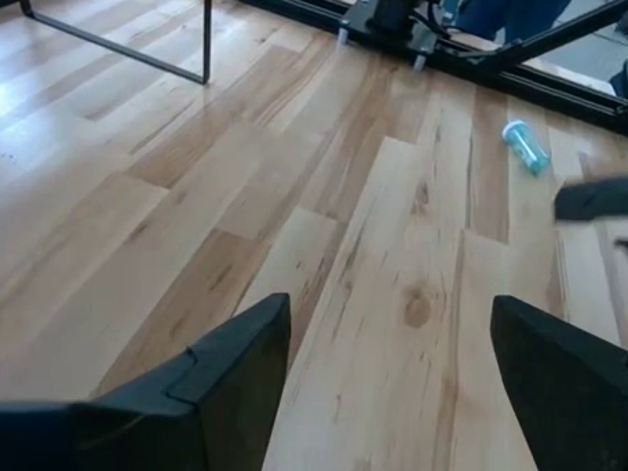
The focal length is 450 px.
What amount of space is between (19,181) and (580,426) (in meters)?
0.361

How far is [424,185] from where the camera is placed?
403mm

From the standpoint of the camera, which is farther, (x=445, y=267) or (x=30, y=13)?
(x=30, y=13)

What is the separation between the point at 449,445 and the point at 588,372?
0.201 meters

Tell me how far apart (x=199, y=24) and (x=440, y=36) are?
315mm

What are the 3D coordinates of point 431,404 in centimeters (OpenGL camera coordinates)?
(7.0, -9.9, -25.5)

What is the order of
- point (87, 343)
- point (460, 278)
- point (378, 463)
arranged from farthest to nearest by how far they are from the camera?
point (460, 278), point (87, 343), point (378, 463)

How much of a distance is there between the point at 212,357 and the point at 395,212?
311mm

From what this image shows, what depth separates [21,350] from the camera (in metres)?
0.244

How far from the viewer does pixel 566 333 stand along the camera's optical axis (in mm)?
79

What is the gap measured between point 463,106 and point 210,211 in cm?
35.1

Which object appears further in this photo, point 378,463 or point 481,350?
point 481,350

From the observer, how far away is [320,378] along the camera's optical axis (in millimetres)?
257

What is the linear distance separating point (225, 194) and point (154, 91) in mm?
153

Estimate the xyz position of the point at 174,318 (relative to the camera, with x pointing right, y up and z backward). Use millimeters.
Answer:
(-81, -49, -270)

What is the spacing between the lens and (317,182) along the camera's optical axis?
38.0 cm

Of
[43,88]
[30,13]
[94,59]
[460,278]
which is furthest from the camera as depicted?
[30,13]

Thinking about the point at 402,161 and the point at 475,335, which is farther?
the point at 402,161

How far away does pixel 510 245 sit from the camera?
365 millimetres

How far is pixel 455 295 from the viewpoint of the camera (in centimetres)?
31.6

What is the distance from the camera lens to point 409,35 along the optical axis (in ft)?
1.921

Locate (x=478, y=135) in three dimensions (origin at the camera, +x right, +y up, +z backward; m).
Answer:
(0.186, 0.113, -0.487)

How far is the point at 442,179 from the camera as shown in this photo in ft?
1.363
